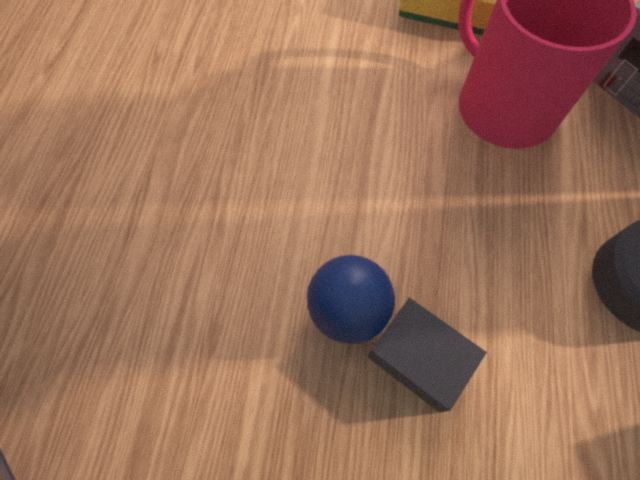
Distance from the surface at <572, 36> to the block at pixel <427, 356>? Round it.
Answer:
around 0.27 m
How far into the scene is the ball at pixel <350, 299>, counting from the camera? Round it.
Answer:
around 0.26 m
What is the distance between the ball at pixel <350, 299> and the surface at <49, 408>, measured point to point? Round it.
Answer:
around 0.21 m
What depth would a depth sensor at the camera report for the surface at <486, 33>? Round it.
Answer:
around 0.31 m
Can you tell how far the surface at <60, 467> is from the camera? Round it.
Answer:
around 0.28 m
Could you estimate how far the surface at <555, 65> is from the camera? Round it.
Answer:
around 0.28 m
